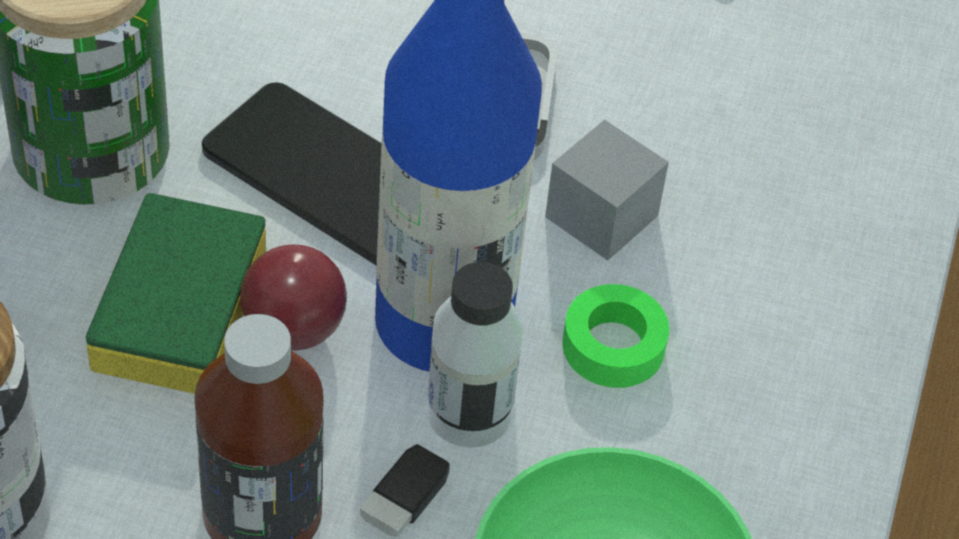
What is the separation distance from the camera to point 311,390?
39.63 inches

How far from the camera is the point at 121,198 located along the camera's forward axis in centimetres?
121.5

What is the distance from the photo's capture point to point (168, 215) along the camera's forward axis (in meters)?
1.17

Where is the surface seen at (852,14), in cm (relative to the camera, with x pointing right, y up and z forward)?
(23.4, 16.0, 134.7)

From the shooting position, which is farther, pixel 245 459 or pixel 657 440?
pixel 657 440

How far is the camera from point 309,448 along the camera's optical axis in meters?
1.02

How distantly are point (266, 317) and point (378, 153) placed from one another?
0.27 meters

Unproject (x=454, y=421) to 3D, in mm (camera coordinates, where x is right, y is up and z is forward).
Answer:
(-13, -79, 1108)

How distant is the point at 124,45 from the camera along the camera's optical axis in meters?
1.12

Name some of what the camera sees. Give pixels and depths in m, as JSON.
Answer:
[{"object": "ball", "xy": [297, 293], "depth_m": 1.115}, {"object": "plug", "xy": [405, 490], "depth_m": 1.089}]

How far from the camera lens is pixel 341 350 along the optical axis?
1.16 metres

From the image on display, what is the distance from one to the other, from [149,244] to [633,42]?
342 millimetres

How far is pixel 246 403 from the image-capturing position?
0.99 meters

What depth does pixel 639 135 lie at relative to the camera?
1271 mm

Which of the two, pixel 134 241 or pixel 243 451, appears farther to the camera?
pixel 134 241

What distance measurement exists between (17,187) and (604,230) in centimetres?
33.2

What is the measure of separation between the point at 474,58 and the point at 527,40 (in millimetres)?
315

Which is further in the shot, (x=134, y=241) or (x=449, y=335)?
(x=134, y=241)
